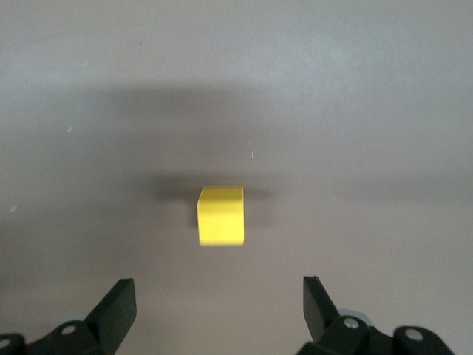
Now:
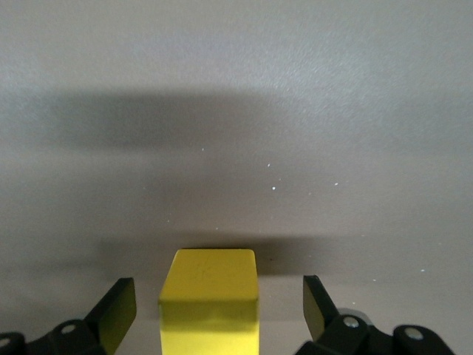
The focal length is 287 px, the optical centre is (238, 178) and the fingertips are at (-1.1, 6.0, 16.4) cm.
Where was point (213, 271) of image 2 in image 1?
[222, 199]
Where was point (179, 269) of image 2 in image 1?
[204, 197]
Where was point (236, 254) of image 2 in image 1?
[234, 189]
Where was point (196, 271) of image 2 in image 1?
[214, 198]
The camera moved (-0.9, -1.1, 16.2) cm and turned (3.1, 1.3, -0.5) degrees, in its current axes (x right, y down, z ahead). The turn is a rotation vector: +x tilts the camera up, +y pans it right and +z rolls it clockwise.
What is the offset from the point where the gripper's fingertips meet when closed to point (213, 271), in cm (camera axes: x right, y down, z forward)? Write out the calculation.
In image 1: (222, 199)
Lens distortion: small
Without the rotation = (222, 199) rotated by (-3.1, -1.3, 0.5) degrees = (215, 215)
Shift in y = 215 - 271 = -56 px
Pixels from centre = 215 - 178 = 37 px
Depth = (focal length * move down - pixels from centre * move ahead) / shift = (287 * (-1.1) - 37 * 16.2) / (-56) = (-315.7 - 599.4) / (-56) = -915.1 / (-56) = 16.3 cm
Right of the camera = (x - centre x) * depth / focal length = (213 - 238) * 16.3 / 287 = -1.4 cm
Down from the camera = (y - centre y) * depth / focal length = (271 - 178) * 16.3 / 287 = 5.3 cm
Offset = (right, down, depth) - fingertips = (-1.4, 5.3, 16.3) - (-1.1, 6.0, 16.4) = (-0.3, -0.7, -0.1) cm
Between the fingers? yes
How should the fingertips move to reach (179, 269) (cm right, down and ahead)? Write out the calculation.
In image 1: (204, 197)
Lens distortion: small
Without the rotation = (204, 197) rotated by (-3.1, -1.3, 0.5) degrees = (197, 212)
Shift in y = 212 - 269 = -57 px
Pixels from centre = 212 - 178 = 34 px
Depth = (focal length * move down - pixels from centre * move ahead) / shift = (287 * (-1.1) - 34 * 16.2) / (-57) = (-315.7 - 550.8) / (-57) = -866.5 / (-57) = 15.2 cm
Right of the camera = (x - centre x) * depth / focal length = (179 - 238) * 15.2 / 287 = -3.1 cm
Down from the camera = (y - centre y) * depth / focal length = (269 - 178) * 15.2 / 287 = 4.8 cm
Offset = (right, down, depth) - fingertips = (-3.1, 4.8, 15.2) - (-1.1, 6.0, 16.4) = (-2.0, -1.2, -1.2) cm
Between the fingers? maybe
